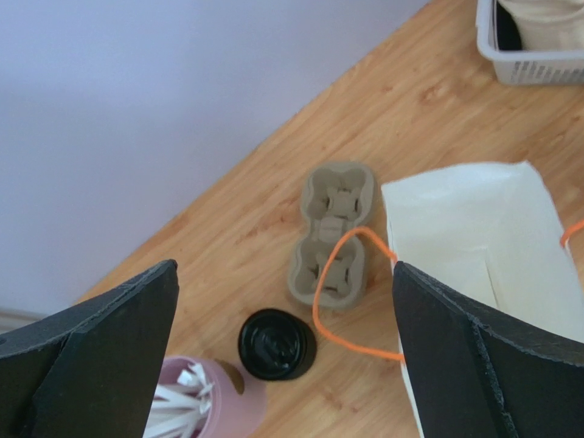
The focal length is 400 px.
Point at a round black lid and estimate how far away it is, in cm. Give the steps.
Location: (277, 339)
Opposite edges: (277, 309), (277, 379)
Apparent size = 379 − 309 = 70 px
Real size ≈ 8.6 cm
Distance = focal length × real size ÷ apparent size = 400 × 8.6 ÷ 70 = 49.1 cm
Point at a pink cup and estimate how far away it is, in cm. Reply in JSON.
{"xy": [239, 402], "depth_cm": 48.9}
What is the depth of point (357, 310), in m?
0.57
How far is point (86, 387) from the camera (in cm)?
8.1
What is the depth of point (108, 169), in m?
0.58
